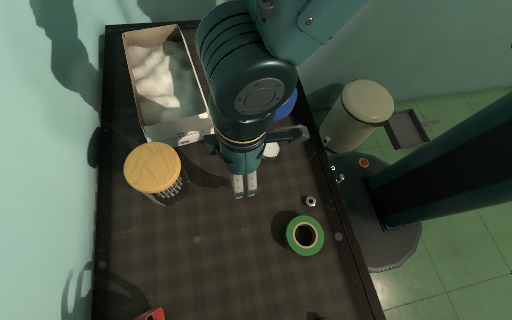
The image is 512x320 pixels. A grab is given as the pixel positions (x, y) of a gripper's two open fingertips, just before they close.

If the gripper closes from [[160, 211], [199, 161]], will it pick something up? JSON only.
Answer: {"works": false, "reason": "slips"}

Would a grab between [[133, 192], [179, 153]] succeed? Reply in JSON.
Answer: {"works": true}

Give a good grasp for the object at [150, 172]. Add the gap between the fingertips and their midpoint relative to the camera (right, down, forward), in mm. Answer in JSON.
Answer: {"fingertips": [[131, 192], [183, 155]], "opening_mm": 90, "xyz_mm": [-145, 20, 349]}

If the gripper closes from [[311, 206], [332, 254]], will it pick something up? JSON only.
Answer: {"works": false, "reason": "slips"}

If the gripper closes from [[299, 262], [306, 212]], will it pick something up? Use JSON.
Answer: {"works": true}

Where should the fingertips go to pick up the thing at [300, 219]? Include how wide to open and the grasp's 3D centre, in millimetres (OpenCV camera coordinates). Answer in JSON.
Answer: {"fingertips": [[293, 212], [313, 262]], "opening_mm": 83, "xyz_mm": [78, 128, 390]}

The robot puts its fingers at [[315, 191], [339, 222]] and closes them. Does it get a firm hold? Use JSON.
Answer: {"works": false, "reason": "misses"}

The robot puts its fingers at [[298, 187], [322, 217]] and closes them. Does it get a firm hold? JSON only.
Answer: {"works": true}

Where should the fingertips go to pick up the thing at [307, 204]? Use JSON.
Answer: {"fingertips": [[302, 193], [317, 211]]}

